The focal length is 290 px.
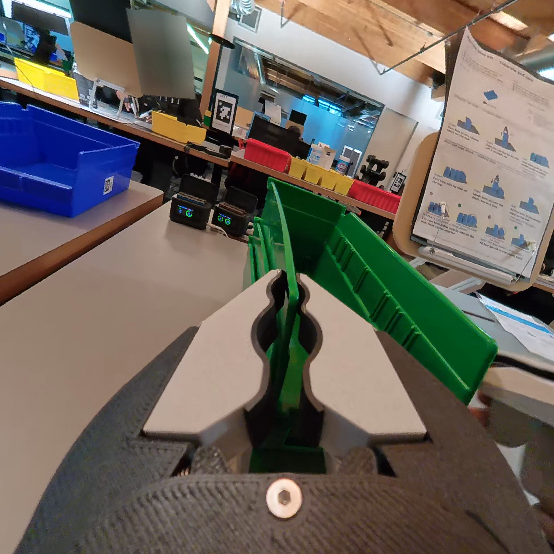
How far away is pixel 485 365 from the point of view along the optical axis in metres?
0.135

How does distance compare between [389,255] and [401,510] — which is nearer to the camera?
[401,510]

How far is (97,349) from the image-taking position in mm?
279

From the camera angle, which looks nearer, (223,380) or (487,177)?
(223,380)

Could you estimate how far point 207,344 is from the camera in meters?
0.088

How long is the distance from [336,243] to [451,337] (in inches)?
8.14

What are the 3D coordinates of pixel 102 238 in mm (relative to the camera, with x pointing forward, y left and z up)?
(516, 290, 59)

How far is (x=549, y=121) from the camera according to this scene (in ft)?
2.051

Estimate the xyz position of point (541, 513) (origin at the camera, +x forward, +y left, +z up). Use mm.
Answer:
(161, -161, -145)

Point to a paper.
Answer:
(523,327)

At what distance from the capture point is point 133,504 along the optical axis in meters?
0.048

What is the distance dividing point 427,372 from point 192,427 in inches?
2.40

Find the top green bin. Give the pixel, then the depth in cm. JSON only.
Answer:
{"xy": [375, 289], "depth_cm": 24.5}

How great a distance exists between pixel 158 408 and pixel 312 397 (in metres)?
0.037

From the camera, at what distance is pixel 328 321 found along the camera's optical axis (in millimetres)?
96

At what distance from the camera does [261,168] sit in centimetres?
177.5

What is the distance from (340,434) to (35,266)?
1.388ft

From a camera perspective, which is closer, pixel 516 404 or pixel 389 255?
pixel 516 404

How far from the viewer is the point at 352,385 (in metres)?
0.073

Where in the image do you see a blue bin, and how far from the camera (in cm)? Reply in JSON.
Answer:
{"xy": [33, 163], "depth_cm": 65.7}

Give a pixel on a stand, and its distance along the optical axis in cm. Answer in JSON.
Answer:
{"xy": [489, 159], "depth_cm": 57.5}
